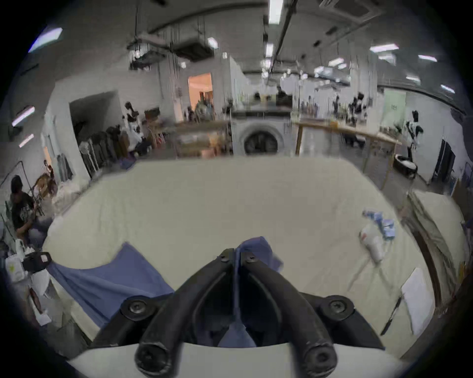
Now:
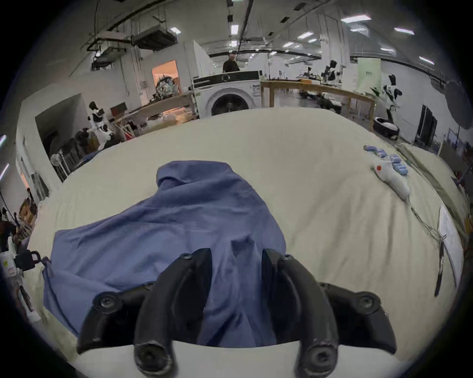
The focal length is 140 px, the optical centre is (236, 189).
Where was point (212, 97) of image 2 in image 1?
[246, 130]
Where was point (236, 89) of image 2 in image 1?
[269, 126]
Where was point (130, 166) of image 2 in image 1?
[178, 196]
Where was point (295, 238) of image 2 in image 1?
[290, 277]
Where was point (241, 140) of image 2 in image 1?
[269, 197]
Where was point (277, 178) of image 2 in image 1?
[289, 238]
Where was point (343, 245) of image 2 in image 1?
[315, 286]
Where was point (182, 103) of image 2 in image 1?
[217, 128]
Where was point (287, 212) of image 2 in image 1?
[289, 262]
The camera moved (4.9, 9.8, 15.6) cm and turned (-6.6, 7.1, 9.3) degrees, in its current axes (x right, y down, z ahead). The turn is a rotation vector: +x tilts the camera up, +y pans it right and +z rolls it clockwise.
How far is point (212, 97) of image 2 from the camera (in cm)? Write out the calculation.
In image 1: (246, 130)
Lens distortion: too large to triangulate
Depth by eye ~ 106.7 cm
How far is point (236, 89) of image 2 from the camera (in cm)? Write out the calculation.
In image 1: (269, 126)
Lens distortion: too large to triangulate
Depth by eye ~ 102.5 cm
